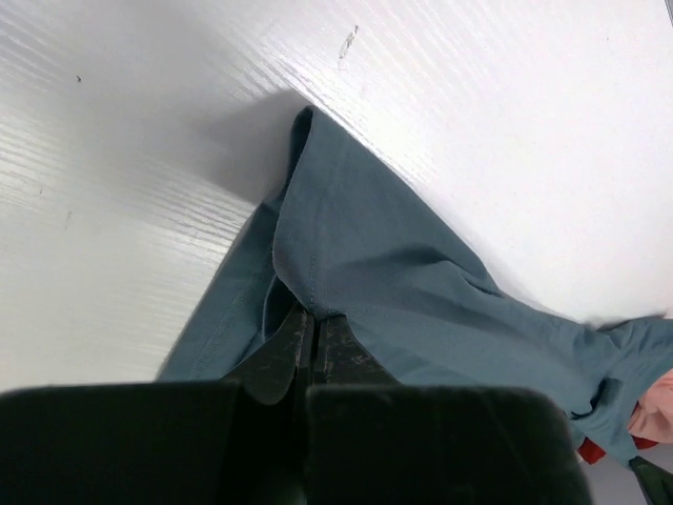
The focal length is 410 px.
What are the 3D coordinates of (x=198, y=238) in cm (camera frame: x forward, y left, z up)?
(19.2, 6.6, 0.9)

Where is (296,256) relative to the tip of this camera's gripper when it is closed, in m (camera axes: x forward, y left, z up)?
(0.045, 0.015, 0.017)

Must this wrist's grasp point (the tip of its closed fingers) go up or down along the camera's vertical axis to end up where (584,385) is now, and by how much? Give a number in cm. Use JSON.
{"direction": "down", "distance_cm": 13.0}

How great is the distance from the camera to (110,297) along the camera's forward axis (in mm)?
190

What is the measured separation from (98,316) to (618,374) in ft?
1.845

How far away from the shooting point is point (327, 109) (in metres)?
0.183

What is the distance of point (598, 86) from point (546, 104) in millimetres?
41

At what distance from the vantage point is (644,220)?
1.186 ft

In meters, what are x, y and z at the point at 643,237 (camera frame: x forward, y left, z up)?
(0.378, -0.282, 0.020)

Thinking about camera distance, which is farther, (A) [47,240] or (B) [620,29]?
(B) [620,29]

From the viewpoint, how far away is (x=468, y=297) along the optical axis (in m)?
0.288

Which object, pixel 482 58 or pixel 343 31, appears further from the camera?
pixel 482 58

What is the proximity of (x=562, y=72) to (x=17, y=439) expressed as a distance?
0.895ft

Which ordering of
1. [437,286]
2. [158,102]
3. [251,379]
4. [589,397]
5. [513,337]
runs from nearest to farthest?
1. [251,379]
2. [158,102]
3. [437,286]
4. [513,337]
5. [589,397]

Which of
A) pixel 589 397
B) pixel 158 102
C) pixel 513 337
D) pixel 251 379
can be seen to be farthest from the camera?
pixel 589 397

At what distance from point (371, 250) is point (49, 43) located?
161 mm

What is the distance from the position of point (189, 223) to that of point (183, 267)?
24 millimetres

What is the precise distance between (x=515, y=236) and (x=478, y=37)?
0.147 meters

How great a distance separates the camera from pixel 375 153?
0.677 ft

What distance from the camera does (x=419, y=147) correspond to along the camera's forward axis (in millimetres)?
215

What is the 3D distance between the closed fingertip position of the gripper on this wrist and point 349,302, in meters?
0.086

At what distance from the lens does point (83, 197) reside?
16.1 centimetres

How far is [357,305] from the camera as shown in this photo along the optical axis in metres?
0.240

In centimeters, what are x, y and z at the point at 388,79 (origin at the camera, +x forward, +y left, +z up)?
(18.7, -2.2, 8.1)

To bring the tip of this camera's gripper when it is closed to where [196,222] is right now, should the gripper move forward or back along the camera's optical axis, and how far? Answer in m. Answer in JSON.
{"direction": "forward", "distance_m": 0.037}

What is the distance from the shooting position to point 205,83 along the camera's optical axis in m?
0.156

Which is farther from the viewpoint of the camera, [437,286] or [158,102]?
[437,286]
